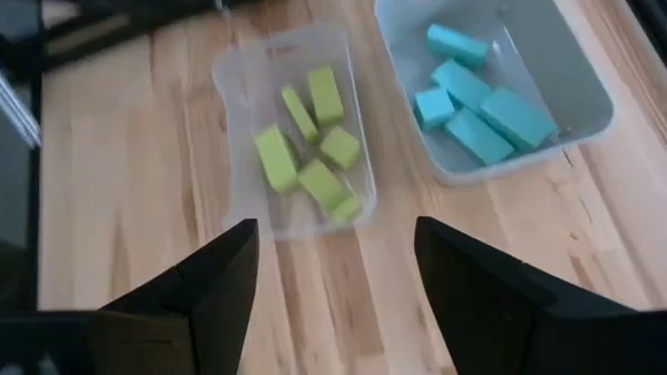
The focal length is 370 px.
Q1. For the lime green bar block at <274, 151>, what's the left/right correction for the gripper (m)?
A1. left: 0.045

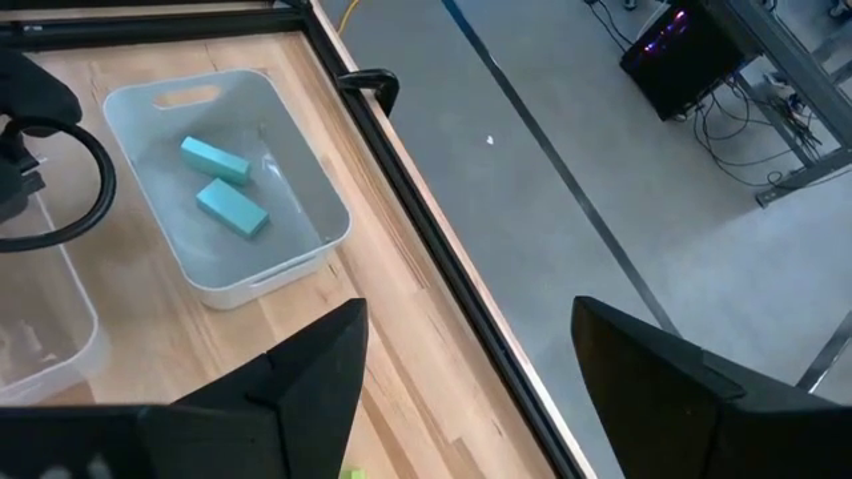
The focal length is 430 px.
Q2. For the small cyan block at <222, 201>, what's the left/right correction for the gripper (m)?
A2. left: 0.213

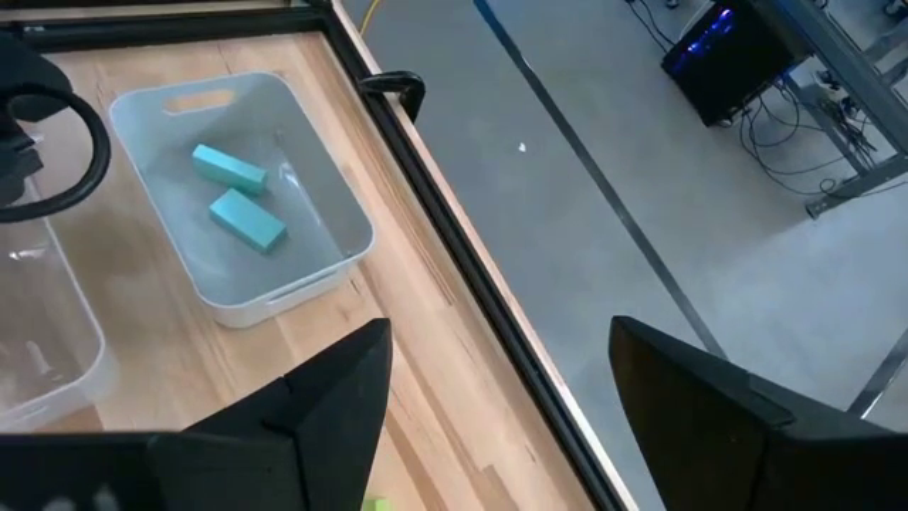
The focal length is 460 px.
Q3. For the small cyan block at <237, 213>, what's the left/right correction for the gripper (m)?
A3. left: 0.213

